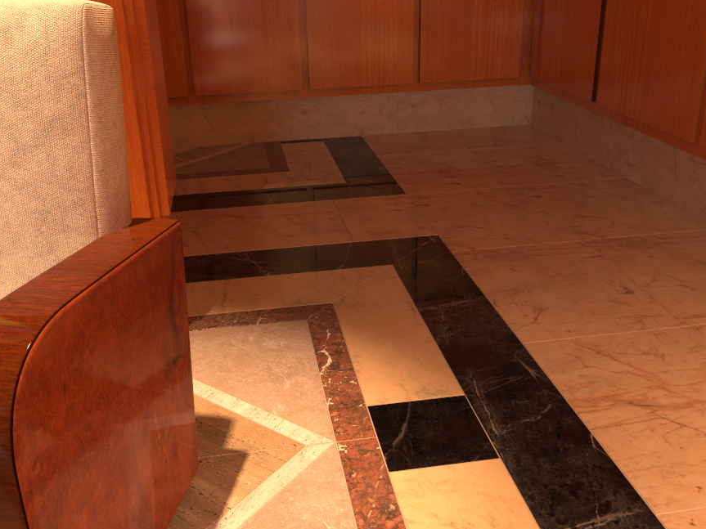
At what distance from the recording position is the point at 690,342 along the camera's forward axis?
78.8 inches

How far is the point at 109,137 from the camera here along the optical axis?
1.22 metres

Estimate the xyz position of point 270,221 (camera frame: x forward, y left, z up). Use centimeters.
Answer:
(293, 34, 18)

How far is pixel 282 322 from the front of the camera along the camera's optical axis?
2145 millimetres

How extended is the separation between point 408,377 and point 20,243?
1.01 m

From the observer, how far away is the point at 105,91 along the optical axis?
120 cm

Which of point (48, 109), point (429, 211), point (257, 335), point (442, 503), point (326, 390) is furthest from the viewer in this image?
point (429, 211)

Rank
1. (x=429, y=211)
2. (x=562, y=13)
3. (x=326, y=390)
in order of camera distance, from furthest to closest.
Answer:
(x=562, y=13) → (x=429, y=211) → (x=326, y=390)

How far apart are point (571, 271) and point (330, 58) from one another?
2081 millimetres

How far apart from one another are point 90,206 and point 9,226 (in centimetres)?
14

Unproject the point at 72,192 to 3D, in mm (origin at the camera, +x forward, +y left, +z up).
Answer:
(1202, 472, 121)

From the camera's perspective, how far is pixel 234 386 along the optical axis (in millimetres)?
1843

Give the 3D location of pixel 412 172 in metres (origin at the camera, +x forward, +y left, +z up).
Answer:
(3.50, -0.29, 0.44)

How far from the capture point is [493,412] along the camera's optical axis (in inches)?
68.0

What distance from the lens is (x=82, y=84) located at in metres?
1.16

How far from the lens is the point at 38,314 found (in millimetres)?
932

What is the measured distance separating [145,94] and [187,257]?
3.00ft

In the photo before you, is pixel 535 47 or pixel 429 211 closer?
pixel 429 211

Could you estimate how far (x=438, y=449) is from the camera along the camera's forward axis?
5.27 ft

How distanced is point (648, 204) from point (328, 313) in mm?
1578

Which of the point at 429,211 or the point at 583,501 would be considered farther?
the point at 429,211

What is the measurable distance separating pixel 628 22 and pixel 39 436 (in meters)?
2.99

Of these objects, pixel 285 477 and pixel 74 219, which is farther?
pixel 285 477
